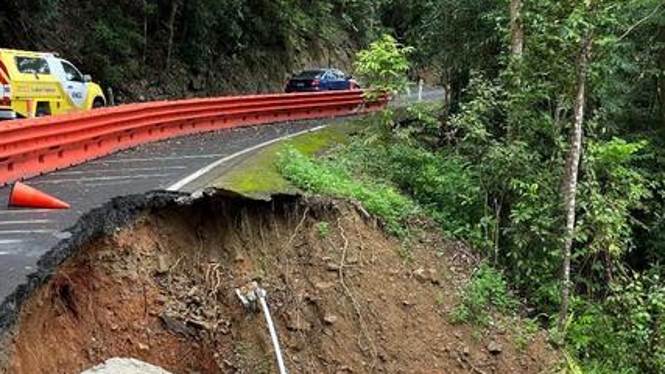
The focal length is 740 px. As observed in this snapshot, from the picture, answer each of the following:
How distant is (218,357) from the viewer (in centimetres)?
800

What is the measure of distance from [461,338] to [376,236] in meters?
1.67

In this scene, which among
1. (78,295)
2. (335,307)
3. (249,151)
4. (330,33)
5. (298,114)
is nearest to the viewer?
(78,295)

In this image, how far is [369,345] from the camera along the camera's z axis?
8.46 meters

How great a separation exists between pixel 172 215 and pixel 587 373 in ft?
16.5

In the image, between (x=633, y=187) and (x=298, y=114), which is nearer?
(x=633, y=187)

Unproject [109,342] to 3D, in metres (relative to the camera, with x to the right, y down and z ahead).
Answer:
(-2.23, 1.55, 7.24)

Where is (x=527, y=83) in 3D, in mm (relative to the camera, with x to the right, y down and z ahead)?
(2536, -1351, 9997)

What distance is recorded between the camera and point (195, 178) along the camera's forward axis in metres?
9.85

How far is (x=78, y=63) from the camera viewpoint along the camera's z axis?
890 inches

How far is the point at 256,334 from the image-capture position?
325 inches

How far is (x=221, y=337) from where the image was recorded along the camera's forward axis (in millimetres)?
8116

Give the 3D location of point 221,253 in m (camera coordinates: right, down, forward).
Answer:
(-1.30, 0.78, 8.62)

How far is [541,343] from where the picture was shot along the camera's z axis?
862 centimetres

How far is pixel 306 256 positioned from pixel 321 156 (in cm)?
432

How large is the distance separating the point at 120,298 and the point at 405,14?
606 inches

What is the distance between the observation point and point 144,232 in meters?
8.14

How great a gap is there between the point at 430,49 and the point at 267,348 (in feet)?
32.3

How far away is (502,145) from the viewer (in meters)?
10.5

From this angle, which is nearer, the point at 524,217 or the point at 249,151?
the point at 524,217

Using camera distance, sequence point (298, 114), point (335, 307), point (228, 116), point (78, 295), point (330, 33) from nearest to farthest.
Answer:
point (78, 295) → point (335, 307) → point (228, 116) → point (298, 114) → point (330, 33)

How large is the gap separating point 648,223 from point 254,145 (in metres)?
7.34

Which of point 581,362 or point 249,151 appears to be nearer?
point 581,362
